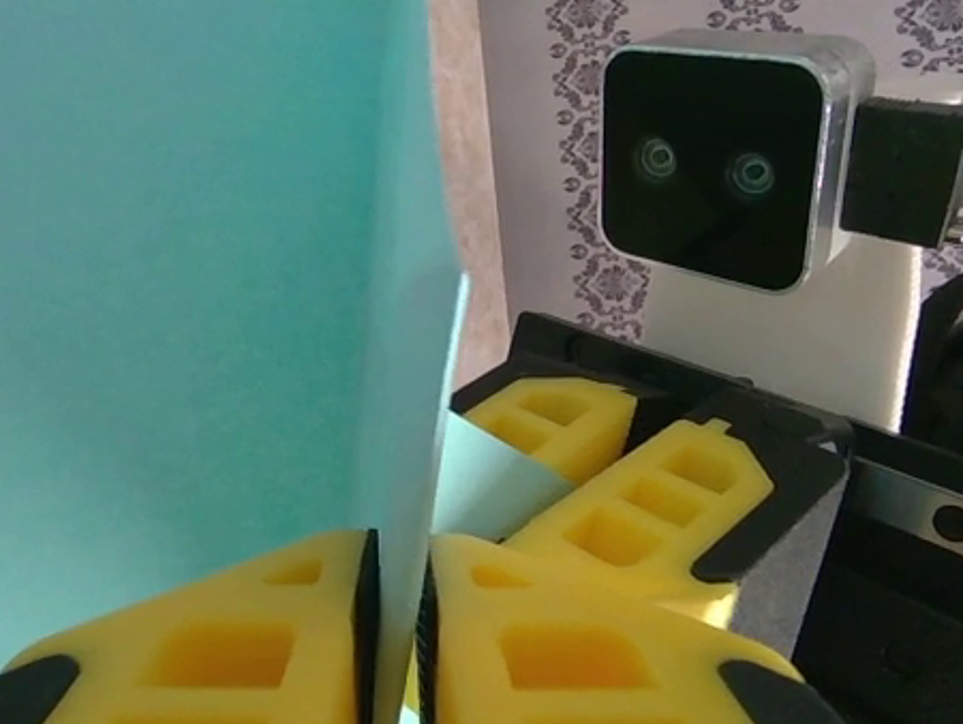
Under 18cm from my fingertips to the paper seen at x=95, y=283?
Yes
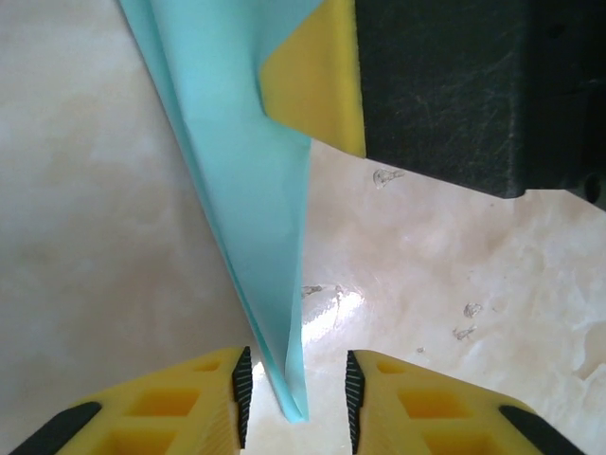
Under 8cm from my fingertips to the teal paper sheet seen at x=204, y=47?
No
